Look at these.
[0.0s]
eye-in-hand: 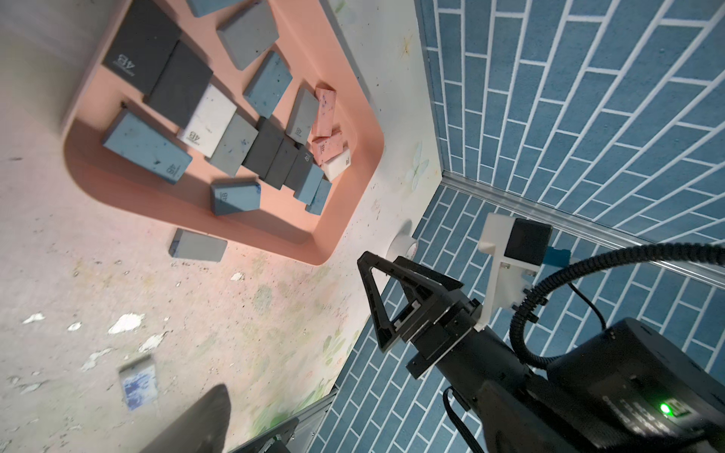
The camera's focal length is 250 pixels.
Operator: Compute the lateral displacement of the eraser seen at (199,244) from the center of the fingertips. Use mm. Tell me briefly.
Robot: 141 millimeters left, approximately.
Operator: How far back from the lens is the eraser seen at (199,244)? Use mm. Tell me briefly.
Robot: Roughly 231 millimeters.
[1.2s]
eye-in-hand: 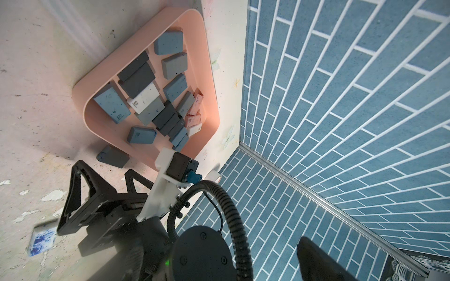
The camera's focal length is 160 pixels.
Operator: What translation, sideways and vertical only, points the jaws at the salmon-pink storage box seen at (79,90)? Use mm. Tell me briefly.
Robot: About 143 millimeters left and 67 millimeters up.
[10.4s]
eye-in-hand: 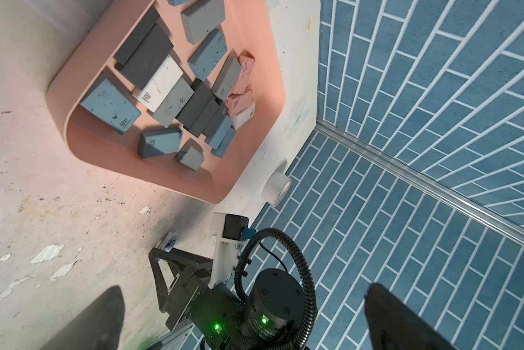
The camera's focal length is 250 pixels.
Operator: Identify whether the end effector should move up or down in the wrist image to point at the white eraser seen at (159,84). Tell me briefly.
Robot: Looks like up.
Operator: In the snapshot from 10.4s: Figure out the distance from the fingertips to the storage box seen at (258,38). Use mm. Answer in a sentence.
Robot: The storage box seen at (258,38) is 247 millimeters away.
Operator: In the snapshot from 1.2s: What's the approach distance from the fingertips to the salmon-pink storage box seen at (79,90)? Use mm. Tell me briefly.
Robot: About 107 millimeters.
